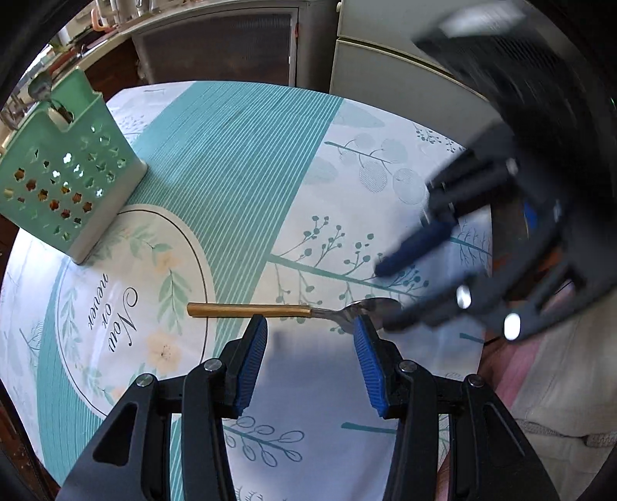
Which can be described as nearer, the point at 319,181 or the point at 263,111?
the point at 319,181

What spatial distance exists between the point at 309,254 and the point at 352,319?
61mm

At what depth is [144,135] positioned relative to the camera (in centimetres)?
23.2

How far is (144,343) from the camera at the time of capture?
0.512 ft

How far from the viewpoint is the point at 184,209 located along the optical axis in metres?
0.197

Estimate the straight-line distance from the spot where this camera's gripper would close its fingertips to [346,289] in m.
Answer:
0.056

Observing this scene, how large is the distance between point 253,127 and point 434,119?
54.8cm

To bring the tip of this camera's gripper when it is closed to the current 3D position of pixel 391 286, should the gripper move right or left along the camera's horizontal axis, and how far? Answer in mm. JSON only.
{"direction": "right", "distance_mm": 65}

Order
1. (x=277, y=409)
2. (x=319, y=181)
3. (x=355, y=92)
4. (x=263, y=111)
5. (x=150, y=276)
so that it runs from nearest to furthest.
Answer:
(x=277, y=409), (x=150, y=276), (x=319, y=181), (x=263, y=111), (x=355, y=92)

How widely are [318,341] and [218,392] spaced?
0.328 feet

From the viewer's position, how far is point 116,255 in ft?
0.585

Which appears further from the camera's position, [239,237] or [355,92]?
[355,92]

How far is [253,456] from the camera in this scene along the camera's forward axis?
0.132 metres

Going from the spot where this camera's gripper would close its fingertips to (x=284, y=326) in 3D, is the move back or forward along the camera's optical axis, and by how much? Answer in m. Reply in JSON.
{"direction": "forward", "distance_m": 0.037}

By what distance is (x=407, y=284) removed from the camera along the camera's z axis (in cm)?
17.6

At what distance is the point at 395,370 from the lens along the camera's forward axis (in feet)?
0.259

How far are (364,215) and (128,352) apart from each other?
24.1cm

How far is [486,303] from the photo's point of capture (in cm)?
8.8

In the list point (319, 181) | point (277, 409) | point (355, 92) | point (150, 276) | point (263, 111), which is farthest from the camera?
point (355, 92)

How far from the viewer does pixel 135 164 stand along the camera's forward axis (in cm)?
17.0

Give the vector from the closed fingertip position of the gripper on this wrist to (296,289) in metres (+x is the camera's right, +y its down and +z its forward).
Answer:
(-0.008, -0.013, 0.048)

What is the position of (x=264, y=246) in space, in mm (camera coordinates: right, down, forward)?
(-35, -12, 190)

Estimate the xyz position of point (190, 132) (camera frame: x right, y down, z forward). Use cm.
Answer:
(-14.1, -15.6, 23.2)

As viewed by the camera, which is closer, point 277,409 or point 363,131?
point 277,409

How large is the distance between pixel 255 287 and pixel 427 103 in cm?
64.0

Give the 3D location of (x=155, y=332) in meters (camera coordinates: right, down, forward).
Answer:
(-0.125, 0.059, 0.160)

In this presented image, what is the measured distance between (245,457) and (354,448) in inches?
3.32
